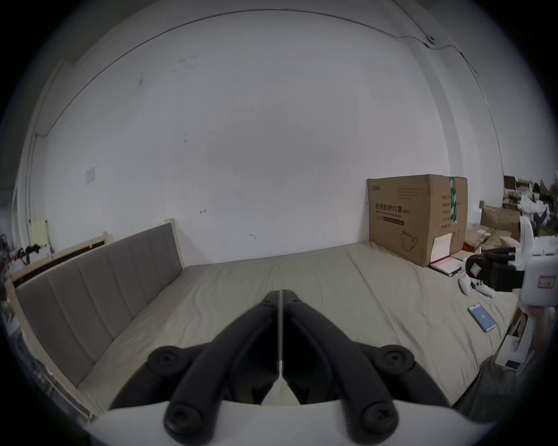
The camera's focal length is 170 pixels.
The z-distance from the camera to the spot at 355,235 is 123 cm.
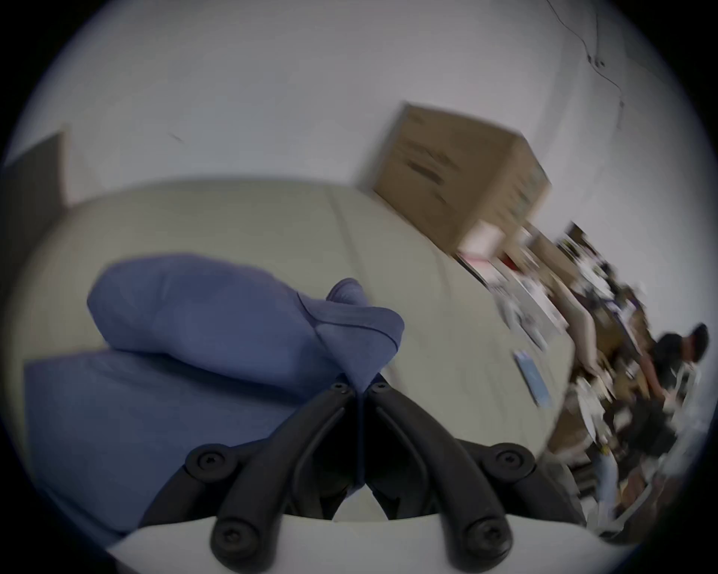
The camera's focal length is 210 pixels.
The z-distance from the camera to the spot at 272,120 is 60 cm.
